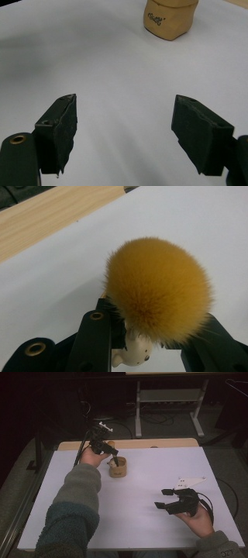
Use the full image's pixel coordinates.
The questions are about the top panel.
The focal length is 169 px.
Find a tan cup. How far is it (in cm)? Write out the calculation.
Position in the image: (170, 18)
Edges: (143, 20), (192, 20)
Apparent size = 192 − 143 = 49 px
Physical size ≈ 8.1 cm
Distance from the camera = focal length × physical size / apparent size = 169 × 8.1 / 49 = 27.9 cm
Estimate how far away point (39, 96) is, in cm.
24.6
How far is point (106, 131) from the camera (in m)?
0.20
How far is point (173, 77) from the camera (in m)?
0.24
